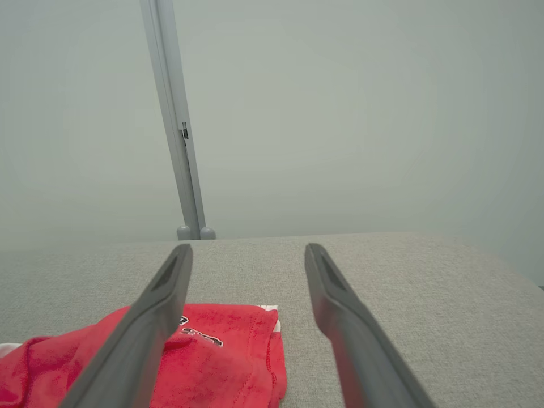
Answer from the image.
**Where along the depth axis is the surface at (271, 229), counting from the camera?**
72.3 cm

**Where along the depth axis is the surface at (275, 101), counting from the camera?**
60.2 cm

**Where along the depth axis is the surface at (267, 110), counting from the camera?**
60.8 cm

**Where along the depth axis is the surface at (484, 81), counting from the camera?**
59.2 cm

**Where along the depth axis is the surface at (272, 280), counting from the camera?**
31.9 cm

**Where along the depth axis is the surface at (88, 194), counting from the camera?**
68.5 cm

